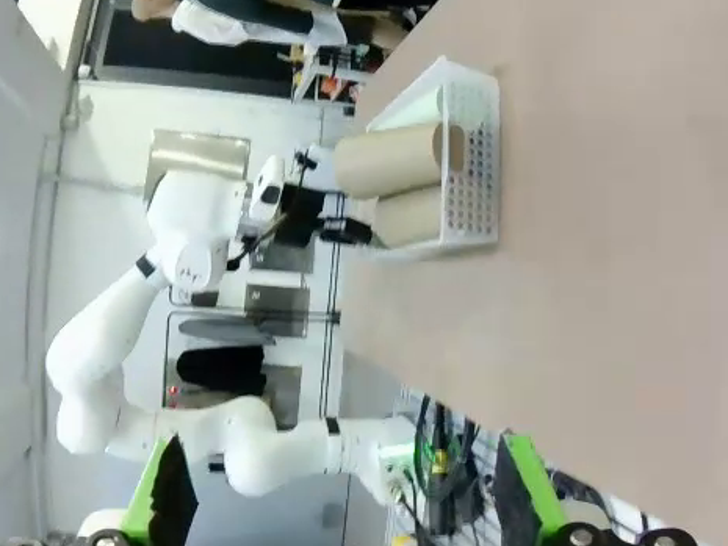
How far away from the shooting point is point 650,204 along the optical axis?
37.8cm

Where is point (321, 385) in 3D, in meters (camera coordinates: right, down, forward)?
(-0.333, 0.897, 4.447)

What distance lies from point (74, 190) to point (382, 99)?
3711mm

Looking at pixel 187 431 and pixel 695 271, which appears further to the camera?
pixel 187 431

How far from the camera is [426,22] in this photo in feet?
2.793

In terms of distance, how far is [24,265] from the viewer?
139.89 inches

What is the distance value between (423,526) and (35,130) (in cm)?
363.7

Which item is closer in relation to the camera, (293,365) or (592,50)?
(592,50)

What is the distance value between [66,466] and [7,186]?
228.1 centimetres

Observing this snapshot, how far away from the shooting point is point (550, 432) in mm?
479

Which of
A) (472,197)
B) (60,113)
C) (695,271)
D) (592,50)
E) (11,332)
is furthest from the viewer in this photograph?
(60,113)

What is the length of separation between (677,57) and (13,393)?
4.297m

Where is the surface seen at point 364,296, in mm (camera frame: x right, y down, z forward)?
(0, 46, 1110)

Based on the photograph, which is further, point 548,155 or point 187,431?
point 187,431

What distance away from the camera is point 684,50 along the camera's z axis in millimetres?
337

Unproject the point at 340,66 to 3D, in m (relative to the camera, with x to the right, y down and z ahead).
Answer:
(-0.128, -1.189, 3.119)

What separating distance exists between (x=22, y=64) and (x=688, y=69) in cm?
360.5

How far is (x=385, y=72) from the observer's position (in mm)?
1061

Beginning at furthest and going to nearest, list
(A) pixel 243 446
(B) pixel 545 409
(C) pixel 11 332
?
(C) pixel 11 332 > (A) pixel 243 446 > (B) pixel 545 409

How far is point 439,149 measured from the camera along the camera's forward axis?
57.4 cm

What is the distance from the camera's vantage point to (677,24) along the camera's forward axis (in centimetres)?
34.2

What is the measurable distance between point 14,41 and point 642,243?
3.453m

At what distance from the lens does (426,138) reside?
57.6cm
